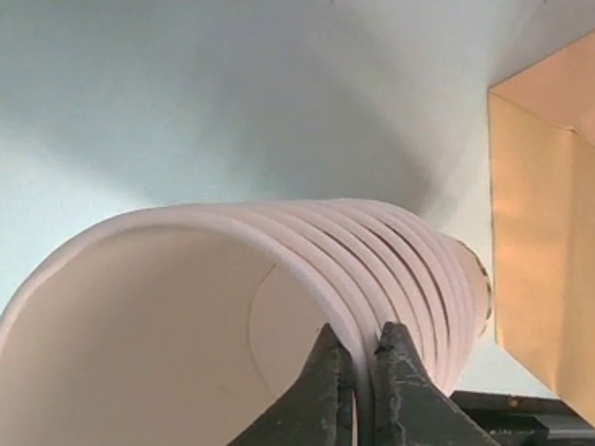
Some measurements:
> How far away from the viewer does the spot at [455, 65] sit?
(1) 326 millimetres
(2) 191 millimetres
1
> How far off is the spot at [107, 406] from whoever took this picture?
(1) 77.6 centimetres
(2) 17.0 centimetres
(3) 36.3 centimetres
2
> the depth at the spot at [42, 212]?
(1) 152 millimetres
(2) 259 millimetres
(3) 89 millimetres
2
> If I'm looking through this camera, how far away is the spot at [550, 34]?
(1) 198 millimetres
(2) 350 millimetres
2
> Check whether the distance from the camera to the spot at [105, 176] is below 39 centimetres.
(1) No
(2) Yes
2
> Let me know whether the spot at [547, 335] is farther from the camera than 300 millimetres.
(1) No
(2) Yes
2
